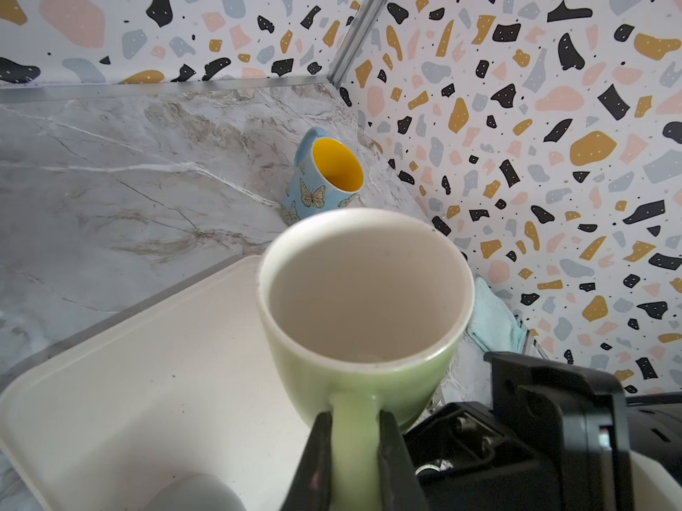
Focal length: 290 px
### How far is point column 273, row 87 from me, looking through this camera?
56.7 centimetres

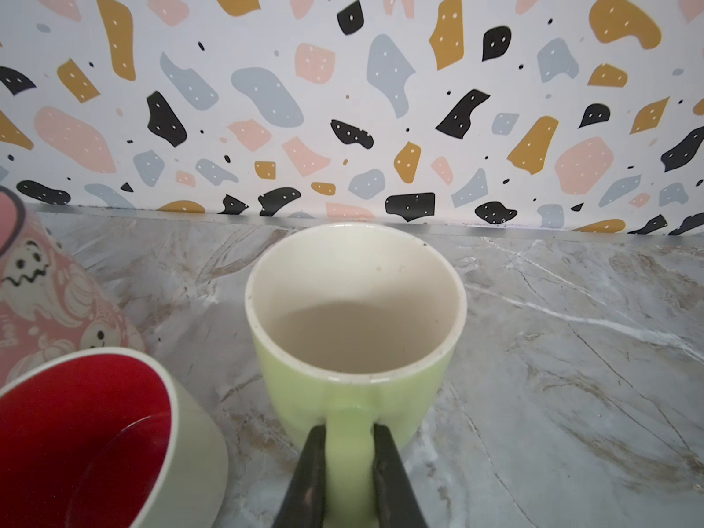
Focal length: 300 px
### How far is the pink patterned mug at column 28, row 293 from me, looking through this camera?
12.6 centimetres

